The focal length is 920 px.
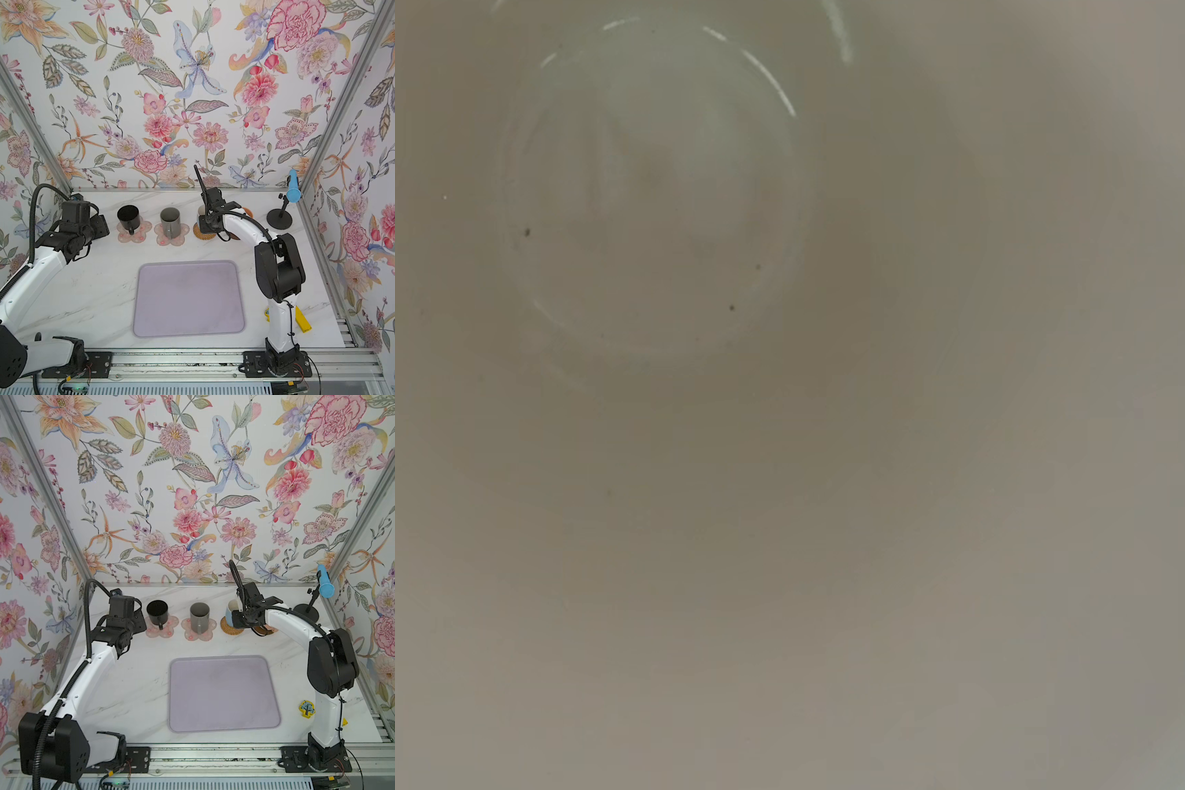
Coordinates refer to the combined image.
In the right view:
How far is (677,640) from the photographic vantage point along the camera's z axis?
3.38 inches

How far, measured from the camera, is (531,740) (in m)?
0.07

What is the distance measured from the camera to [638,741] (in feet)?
0.24

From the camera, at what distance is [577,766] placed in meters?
0.07

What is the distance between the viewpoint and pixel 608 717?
0.08 meters
